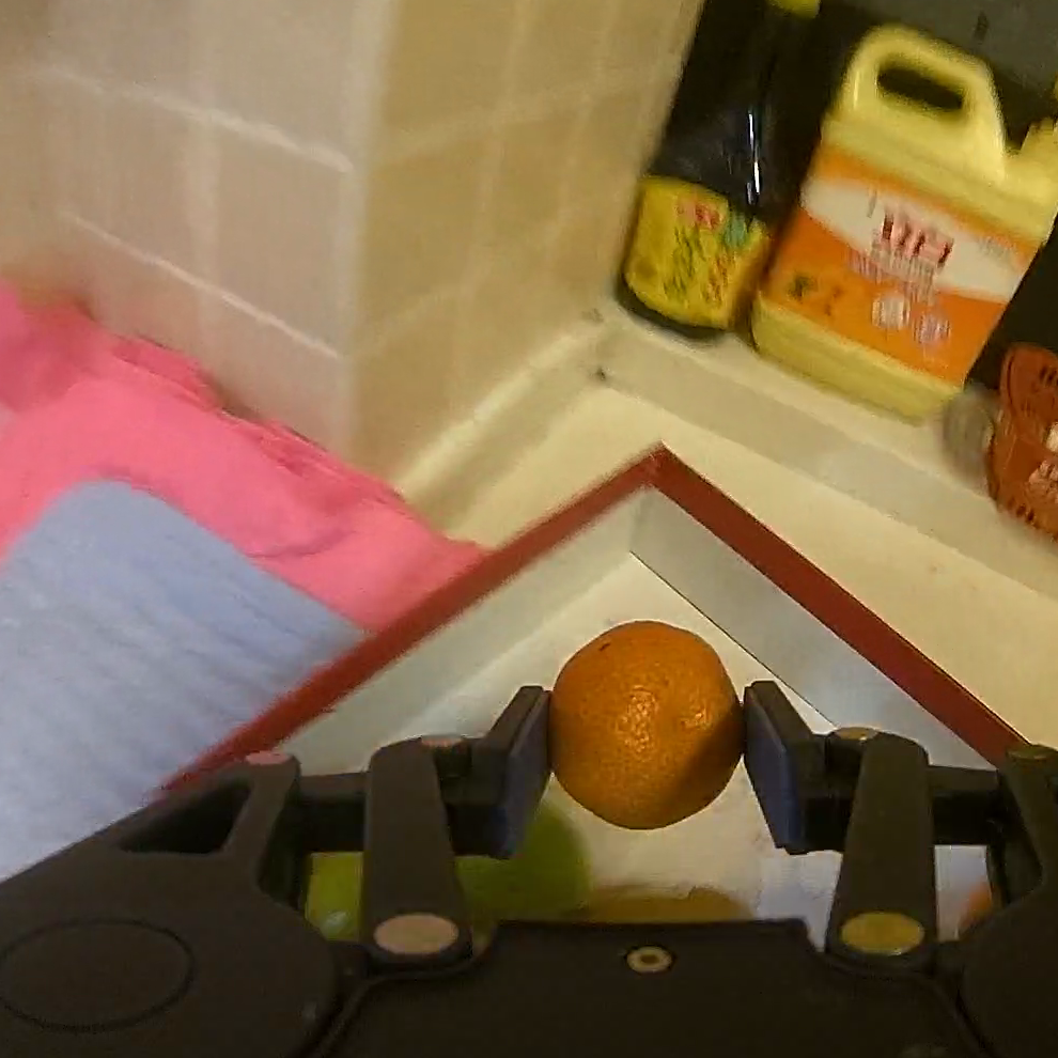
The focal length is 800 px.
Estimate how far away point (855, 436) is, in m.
0.486
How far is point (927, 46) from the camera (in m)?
0.374
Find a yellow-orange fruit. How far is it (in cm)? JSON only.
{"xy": [647, 731], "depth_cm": 13.0}
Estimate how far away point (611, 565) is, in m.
0.347
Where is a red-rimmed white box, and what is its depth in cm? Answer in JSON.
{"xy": [653, 542], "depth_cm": 33.9}
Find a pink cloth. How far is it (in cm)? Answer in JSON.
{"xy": [42, 403], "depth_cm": 27.9}
